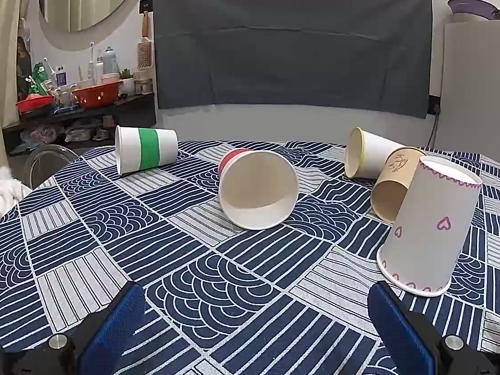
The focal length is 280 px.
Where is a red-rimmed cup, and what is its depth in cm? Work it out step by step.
Location: (256, 182)
Opposite edges: (219, 189), (298, 189)
Size in pixels = 298 − 219 = 79 px
Actual size ≈ 7.4 cm
Distance from the camera = focal length × actual size / size in pixels = 280 × 7.4 / 79 = 26.2 cm
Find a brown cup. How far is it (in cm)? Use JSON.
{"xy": [389, 192], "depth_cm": 26.0}
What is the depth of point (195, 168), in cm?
40.4
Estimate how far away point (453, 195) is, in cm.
14.7
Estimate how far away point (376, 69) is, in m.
0.95
